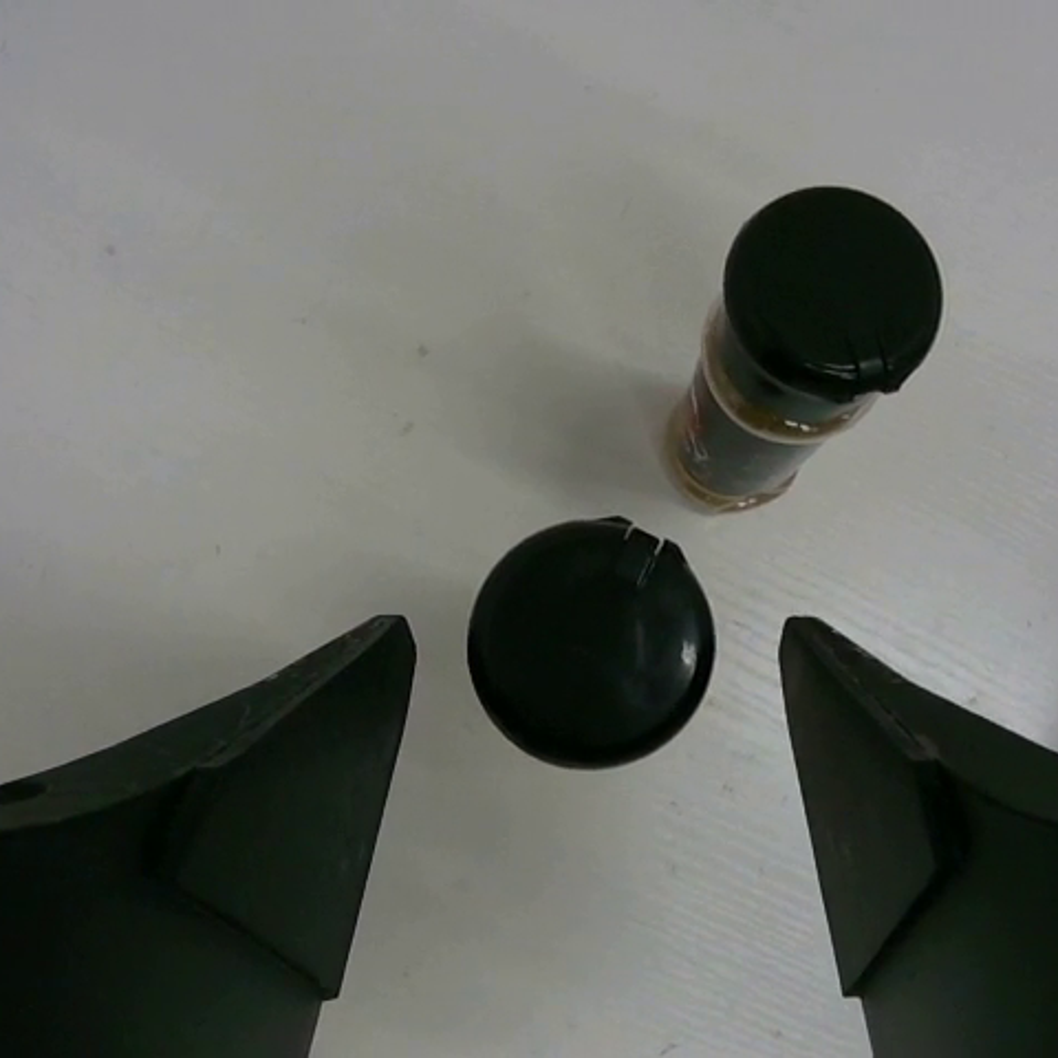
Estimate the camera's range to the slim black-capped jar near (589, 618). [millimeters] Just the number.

140

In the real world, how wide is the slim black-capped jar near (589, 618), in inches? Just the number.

1.6

